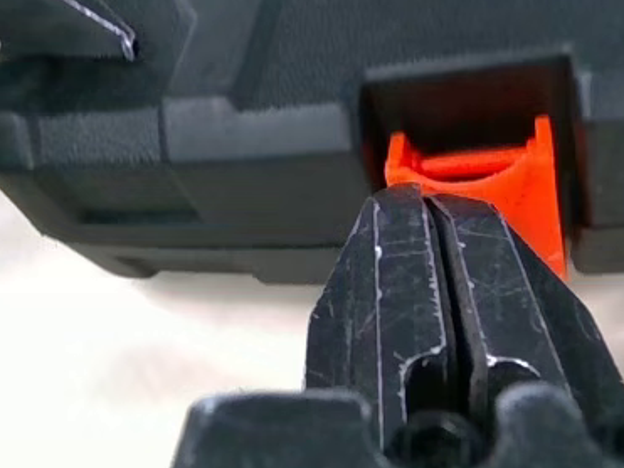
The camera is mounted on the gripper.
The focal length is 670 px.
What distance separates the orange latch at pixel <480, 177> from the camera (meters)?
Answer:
0.111 meters.
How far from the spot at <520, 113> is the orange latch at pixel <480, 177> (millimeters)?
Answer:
13 millimeters.
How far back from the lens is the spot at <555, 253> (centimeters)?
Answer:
11.2 centimeters.
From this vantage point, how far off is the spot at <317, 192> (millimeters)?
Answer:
124 millimeters.
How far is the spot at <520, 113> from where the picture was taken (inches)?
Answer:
4.4 inches.
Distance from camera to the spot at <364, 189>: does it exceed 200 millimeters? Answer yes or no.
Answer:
No.
